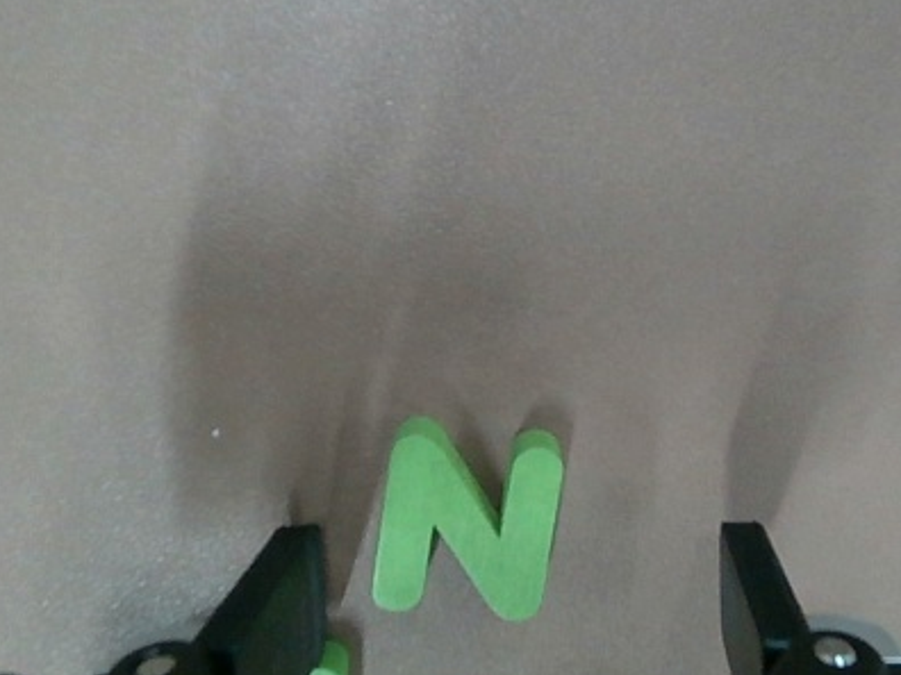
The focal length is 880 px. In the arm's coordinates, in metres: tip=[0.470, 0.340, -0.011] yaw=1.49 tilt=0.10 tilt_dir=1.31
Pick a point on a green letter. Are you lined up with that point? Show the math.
Green letter: pixel (433, 498)
Spot straight below the gripper: (520, 555)
Gap right in the image ≈ -0.014 m
Gap up in the image ≈ 0.017 m
Image right, in the arm's axes = (cos(yaw), sin(yaw)) = (cos(1.49), sin(1.49)) = (0.081, 0.997)
Image up, in the arm's axes = (-sin(yaw), cos(yaw)) = (-0.997, 0.081)
Move = gap right × image right + gap up × image up = -0.014 × (0.081, 0.997) + 0.017 × (-0.997, 0.081) = (-0.018, -0.013) m
Target = tip + move = (0.470, 0.340) + (-0.018, -0.013) = (0.452, 0.327) m
Length of the move = √((-0.018)² + (-0.013)²) = 0.022 m
Lined up (within 0.02 m)? 0.022 ≥ 0.02, so no
